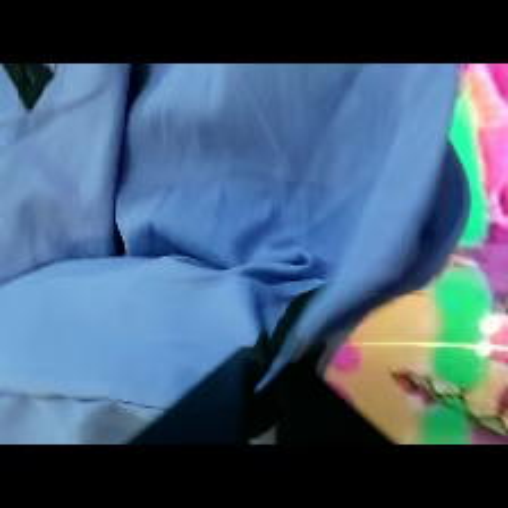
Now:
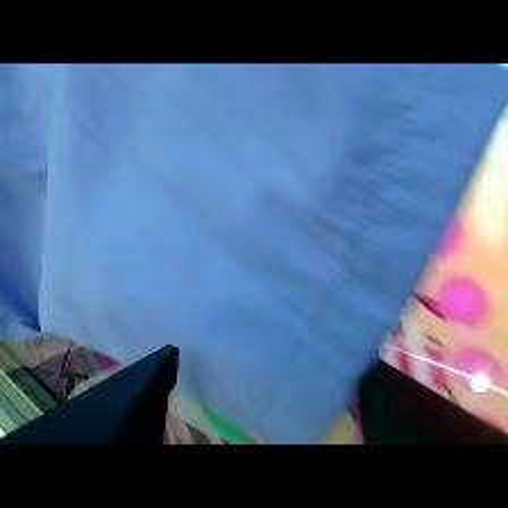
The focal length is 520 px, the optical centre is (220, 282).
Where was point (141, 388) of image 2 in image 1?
on the gripper
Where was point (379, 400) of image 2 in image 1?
on the gripper
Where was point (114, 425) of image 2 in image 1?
on the gripper
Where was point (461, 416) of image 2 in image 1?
on the gripper
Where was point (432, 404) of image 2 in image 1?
on the gripper
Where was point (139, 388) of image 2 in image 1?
on the gripper
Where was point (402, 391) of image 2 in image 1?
on the gripper
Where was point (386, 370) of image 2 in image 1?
on the gripper
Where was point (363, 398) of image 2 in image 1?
on the gripper
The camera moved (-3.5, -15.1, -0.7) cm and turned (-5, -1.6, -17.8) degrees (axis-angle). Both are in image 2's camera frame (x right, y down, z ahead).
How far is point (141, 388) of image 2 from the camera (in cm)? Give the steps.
Same point in image 1: it moves with the camera, so can't triangulate
Depth by eye: about 13.2 cm
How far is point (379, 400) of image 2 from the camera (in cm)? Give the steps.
Same point in image 1: it moves with the camera, so can't triangulate
Depth by eye: about 13.8 cm
